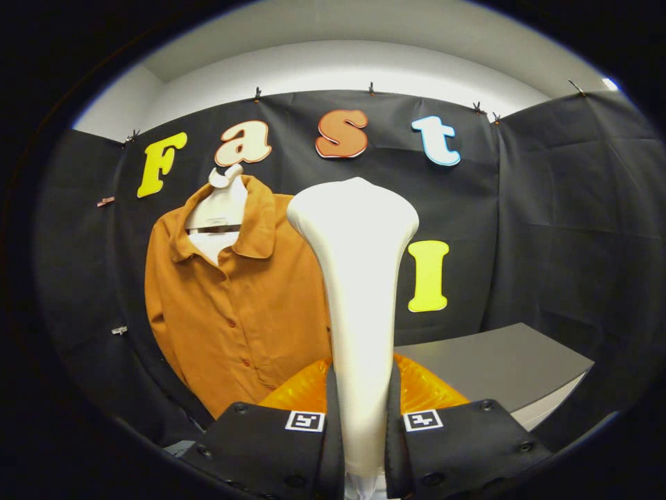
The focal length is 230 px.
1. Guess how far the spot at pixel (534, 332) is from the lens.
approximately 37.3 cm
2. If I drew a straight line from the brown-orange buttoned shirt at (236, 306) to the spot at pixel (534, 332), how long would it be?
approximately 69.7 cm
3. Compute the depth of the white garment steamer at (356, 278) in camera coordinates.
approximately 11.0 cm
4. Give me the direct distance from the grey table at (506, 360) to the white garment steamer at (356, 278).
approximately 46.5 cm
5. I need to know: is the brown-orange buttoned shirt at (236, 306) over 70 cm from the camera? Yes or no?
no
